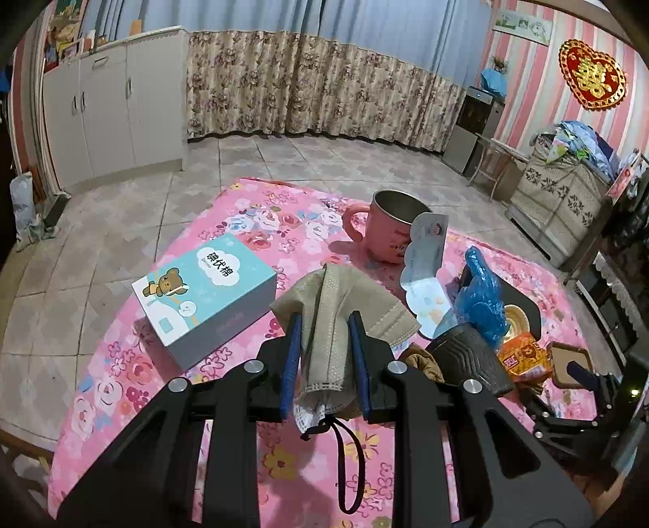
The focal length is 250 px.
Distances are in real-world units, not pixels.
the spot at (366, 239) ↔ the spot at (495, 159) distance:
263 cm
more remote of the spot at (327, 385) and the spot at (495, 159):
The spot at (495, 159)
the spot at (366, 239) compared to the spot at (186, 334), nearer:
The spot at (186, 334)
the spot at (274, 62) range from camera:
151 cm
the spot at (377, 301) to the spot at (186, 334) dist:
13 cm
